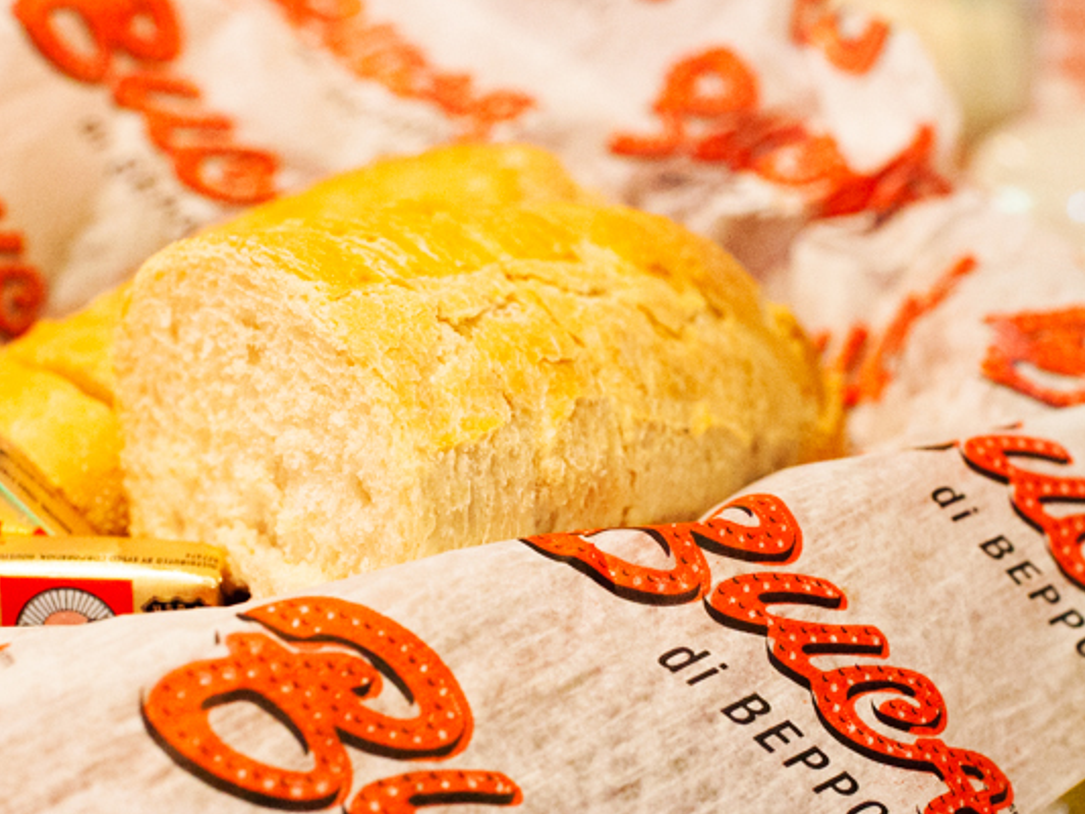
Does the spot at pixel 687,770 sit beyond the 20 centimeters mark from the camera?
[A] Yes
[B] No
[A]

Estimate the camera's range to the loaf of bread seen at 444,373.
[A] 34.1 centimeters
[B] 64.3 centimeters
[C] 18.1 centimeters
[A]

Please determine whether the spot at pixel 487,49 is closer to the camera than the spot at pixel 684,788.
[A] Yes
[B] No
[B]

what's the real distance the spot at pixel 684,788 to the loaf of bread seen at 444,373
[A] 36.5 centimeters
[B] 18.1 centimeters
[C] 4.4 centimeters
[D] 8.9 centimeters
[D]

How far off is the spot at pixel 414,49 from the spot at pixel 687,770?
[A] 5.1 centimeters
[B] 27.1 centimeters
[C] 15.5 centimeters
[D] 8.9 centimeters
[B]

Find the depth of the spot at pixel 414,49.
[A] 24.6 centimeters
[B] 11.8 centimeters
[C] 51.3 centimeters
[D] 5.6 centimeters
[C]

